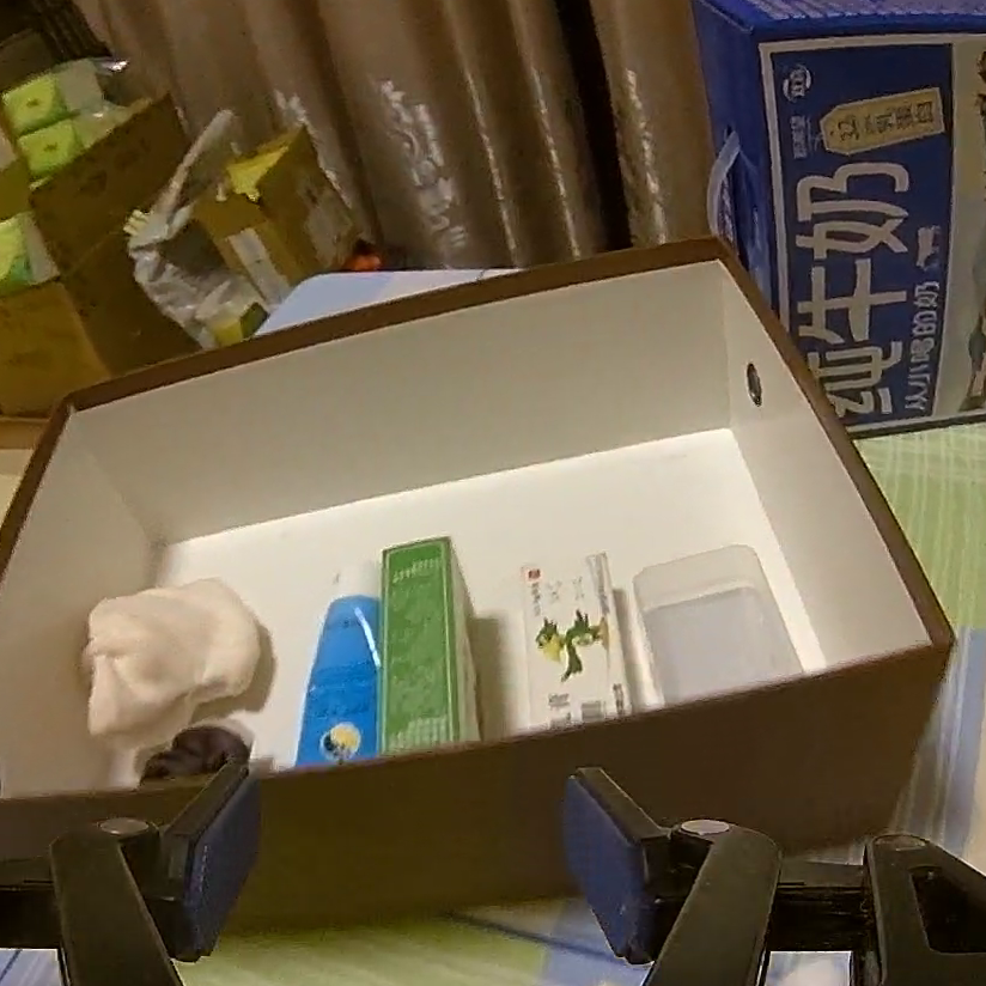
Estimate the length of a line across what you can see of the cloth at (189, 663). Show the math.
Physical size ≈ 8.1 cm
Endpoints: (89, 679), (259, 652)
Size in pixels = √((259 - 89)² + (679 - 652)²) = 172 px
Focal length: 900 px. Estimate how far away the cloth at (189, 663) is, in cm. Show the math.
Distance = focal length × physical size / size in pixels = 900 × 8.1 / 172 = 42.4 cm
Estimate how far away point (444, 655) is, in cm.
33.4
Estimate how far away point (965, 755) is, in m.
0.299
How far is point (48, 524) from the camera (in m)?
0.404
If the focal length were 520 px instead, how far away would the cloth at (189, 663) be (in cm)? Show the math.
Distance = focal length × physical size / size in pixels = 520 × 8.1 / 172 = 24.5 cm
